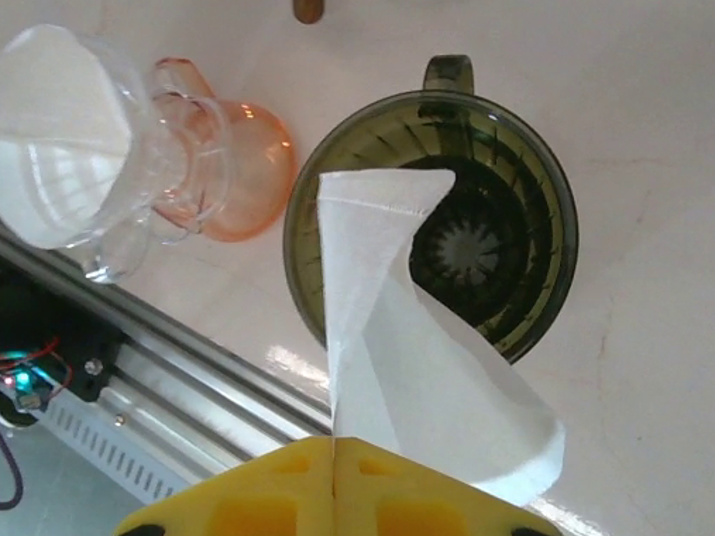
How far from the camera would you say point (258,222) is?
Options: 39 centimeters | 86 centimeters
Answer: 39 centimeters
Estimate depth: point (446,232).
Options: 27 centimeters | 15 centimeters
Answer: 27 centimeters
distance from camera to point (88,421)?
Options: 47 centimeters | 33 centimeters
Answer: 47 centimeters
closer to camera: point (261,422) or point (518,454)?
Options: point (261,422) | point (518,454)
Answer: point (518,454)
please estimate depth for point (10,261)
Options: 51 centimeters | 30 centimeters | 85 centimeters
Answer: 51 centimeters
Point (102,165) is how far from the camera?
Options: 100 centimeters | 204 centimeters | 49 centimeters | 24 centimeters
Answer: 24 centimeters
